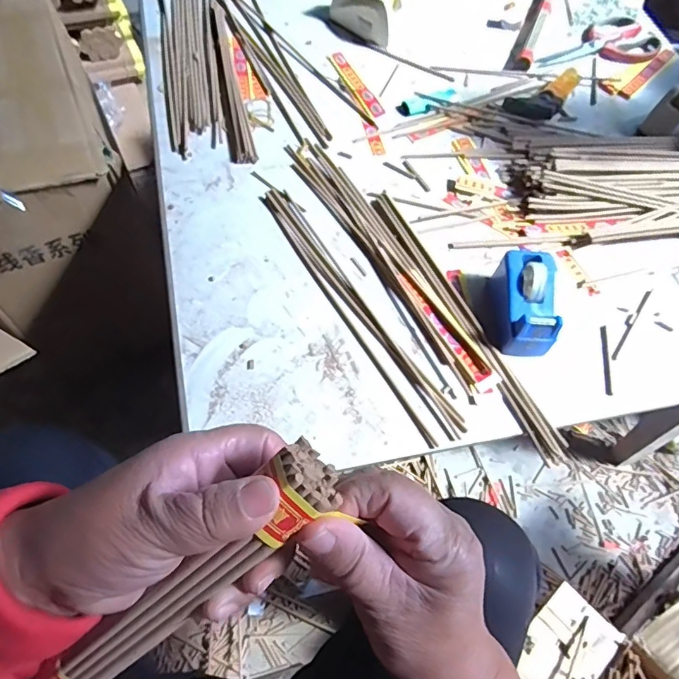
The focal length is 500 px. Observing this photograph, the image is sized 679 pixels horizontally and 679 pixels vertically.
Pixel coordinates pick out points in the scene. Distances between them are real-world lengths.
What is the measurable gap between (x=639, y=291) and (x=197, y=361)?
1.596 feet

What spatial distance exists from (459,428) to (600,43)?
0.69 m

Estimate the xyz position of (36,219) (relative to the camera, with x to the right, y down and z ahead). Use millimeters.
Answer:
(-403, -156, 688)

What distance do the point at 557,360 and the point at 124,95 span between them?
48.45 inches

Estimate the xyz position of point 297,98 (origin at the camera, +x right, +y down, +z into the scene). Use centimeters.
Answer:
(-5.7, -31.8, 71.7)

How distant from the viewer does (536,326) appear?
0.49 metres

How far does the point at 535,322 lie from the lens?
1.607 ft

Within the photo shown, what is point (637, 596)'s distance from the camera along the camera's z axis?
0.79 m

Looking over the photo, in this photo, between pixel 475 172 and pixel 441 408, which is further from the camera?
pixel 475 172

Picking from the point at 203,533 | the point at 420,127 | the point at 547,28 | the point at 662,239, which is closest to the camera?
the point at 203,533

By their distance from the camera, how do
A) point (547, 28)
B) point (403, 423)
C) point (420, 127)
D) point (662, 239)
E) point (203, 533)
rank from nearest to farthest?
1. point (203, 533)
2. point (403, 423)
3. point (662, 239)
4. point (420, 127)
5. point (547, 28)

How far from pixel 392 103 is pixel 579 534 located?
2.475 ft

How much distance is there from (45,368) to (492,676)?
3.006 ft

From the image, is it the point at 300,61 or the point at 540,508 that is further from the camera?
the point at 540,508

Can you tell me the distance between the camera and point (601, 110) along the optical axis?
0.75 metres

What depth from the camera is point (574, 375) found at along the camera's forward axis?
1.685ft

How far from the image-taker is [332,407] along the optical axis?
475 mm

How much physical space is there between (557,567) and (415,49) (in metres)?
0.84

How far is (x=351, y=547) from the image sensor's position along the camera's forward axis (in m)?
0.19

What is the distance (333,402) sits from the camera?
1.568 ft

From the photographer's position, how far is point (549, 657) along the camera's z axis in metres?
0.55

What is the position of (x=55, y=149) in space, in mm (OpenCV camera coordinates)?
(-365, -239, 674)

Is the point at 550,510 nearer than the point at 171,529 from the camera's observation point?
No
